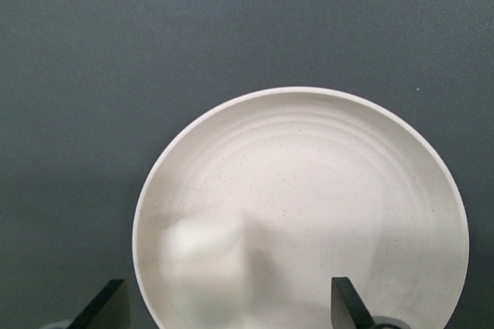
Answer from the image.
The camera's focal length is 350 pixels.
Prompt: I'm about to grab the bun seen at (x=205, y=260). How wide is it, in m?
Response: To fit around the bun seen at (x=205, y=260), the fingers should spread 0.057 metres.

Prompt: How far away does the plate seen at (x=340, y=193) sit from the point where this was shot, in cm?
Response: The plate seen at (x=340, y=193) is at a depth of 21.5 centimetres.

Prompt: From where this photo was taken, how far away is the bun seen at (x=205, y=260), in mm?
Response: The z-distance from the camera to the bun seen at (x=205, y=260) is 230 millimetres.

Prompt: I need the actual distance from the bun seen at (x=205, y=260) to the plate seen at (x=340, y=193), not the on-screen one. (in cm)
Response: Straight-line distance, the bun seen at (x=205, y=260) to the plate seen at (x=340, y=193): 9.8 centimetres.

